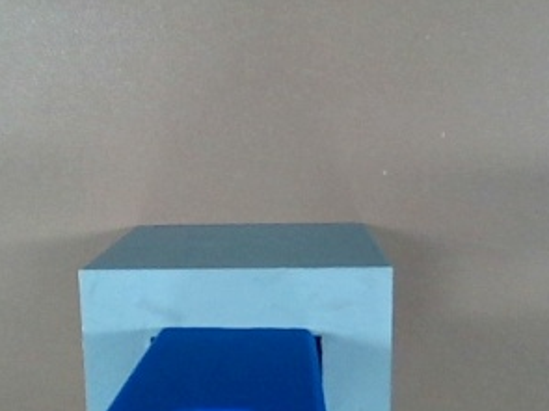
Prompt: Locate the light-gray cube with one point. Not visible? Then just say "none".
Response: (235, 294)

Prompt: how far is the spot at (410, 393) from the spot at (453, 138) in real life
Reply in plain English.
Response: Between the spot at (453, 138) and the spot at (410, 393), the distance is 10.4 cm.

